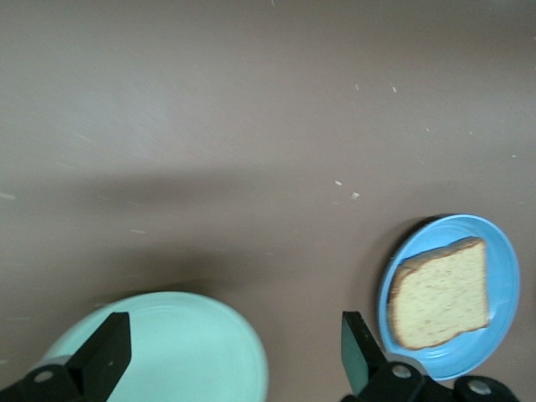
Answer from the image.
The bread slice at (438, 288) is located thirty-one centimetres from the end effector's fingertips.
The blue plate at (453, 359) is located forty centimetres from the end effector's fingertips.
